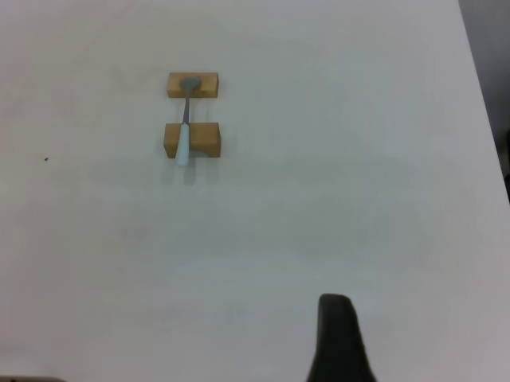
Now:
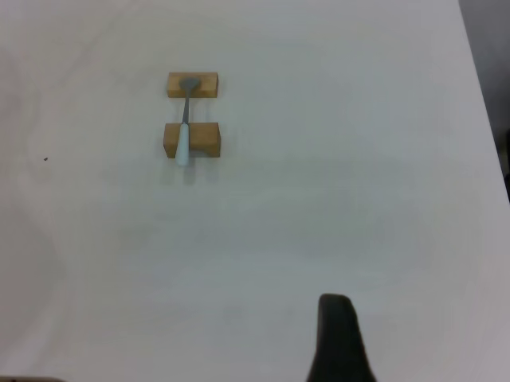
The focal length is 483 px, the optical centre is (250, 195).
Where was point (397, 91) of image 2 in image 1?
[397, 92]
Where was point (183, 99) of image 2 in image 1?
[184, 99]
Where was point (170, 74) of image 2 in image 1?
[171, 74]
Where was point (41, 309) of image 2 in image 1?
[42, 309]
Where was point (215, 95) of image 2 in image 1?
[215, 95]
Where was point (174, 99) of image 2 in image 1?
[174, 99]
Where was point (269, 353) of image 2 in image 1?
[269, 353]
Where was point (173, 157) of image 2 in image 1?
[173, 157]
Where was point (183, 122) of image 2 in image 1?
[184, 123]
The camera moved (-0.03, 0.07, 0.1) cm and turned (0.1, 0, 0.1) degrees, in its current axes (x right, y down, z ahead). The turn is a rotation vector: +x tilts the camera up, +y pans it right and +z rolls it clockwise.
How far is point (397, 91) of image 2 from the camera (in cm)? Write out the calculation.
Match in image 1: (397, 92)
Lens distortion: small
Corrected for the turn = (397, 92) rotated by (-0.1, 0, -0.1) degrees = (397, 93)
Parallax in y = 93 - 91 = 2 px, too small to triangulate
Depth ≈ 60.9 cm
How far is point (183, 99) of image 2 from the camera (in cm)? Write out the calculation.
Match in image 1: (184, 99)
Lens distortion: small
Corrected for the turn = (184, 99) rotated by (-0.1, 0, -0.1) degrees = (184, 100)
Parallax in x = 184 - 183 = 1 px, too small to triangulate
Depth ≈ 61.2 cm
